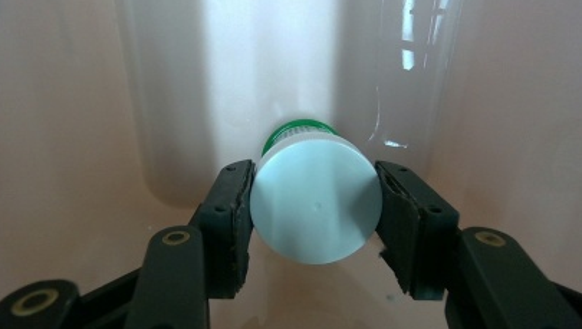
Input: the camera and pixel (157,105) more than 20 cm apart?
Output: No
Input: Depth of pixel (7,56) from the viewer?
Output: It's about 12.7 cm away.
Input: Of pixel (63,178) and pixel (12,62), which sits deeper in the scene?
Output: Pixel (63,178), it's more distant.
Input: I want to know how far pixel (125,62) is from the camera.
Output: It's 13.2 cm away.
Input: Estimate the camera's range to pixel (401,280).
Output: 8.0 cm, roughly.
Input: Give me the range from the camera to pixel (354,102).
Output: 14.6 cm from the camera.
